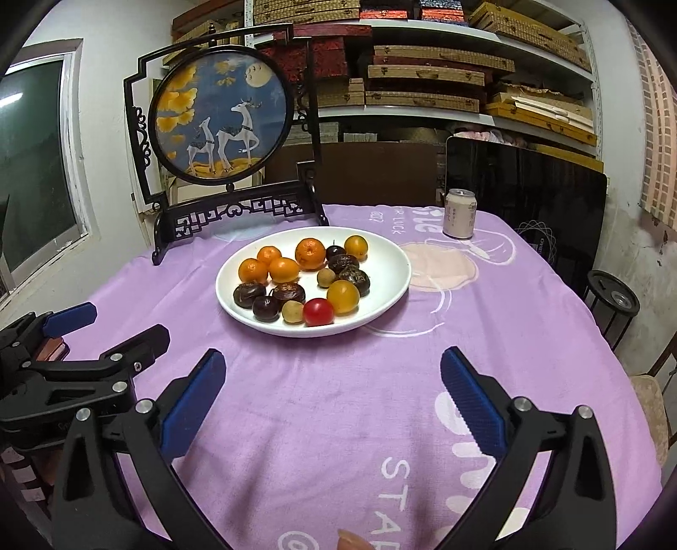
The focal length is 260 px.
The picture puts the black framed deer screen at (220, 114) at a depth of 41.2 centimeters.
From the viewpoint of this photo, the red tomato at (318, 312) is 26.1 centimeters away.
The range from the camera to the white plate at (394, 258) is 36.1 centimeters.
